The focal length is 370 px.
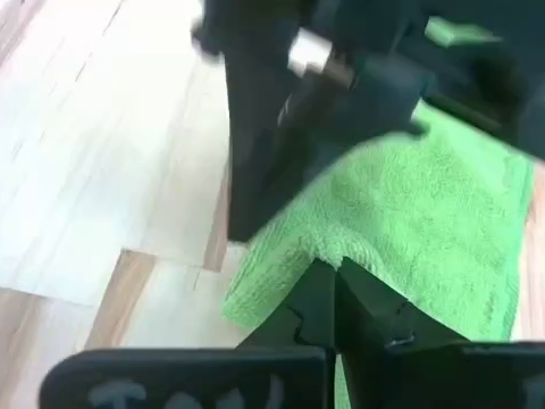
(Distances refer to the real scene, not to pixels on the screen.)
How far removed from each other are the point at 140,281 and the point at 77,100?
9.2 centimetres

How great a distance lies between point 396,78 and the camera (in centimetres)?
10.6

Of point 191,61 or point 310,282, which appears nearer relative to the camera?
point 310,282

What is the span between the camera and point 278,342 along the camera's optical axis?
0.193 ft

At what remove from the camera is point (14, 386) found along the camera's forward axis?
0.138 m

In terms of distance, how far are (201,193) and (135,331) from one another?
0.067m

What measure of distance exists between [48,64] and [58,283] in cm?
10.6

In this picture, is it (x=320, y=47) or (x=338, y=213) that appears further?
(x=320, y=47)

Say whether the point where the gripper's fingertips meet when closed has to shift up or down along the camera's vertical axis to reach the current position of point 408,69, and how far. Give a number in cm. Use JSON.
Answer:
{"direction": "up", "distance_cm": 6.0}

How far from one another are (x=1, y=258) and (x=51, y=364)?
4.6 cm

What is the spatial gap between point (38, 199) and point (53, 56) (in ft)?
0.243

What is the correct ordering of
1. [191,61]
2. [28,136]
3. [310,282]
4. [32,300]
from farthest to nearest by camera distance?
1. [191,61]
2. [28,136]
3. [32,300]
4. [310,282]

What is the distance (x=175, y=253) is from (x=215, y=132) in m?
0.067

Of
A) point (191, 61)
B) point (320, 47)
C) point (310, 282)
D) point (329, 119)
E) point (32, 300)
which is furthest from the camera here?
point (320, 47)

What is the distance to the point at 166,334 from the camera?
6.16 inches

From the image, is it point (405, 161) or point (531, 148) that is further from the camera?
point (405, 161)

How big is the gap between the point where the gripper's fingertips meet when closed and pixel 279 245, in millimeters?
67

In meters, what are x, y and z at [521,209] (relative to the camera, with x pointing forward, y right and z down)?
(0.233, 0.165, 0.003)

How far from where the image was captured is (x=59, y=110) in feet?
0.579

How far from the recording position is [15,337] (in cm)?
14.3

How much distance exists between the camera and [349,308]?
3.18 inches

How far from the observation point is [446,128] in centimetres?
23.3

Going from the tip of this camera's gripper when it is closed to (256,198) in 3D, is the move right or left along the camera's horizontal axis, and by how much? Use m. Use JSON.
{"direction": "left", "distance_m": 0.023}

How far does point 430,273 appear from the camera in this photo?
0.645ft

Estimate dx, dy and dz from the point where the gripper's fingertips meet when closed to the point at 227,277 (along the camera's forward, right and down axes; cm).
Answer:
(6.3, -3.7, 1.5)

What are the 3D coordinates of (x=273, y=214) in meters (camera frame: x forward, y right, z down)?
(0.135, 0.000, 0.004)

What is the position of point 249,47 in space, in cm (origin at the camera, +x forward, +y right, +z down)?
(9.6, -0.6, -4.1)
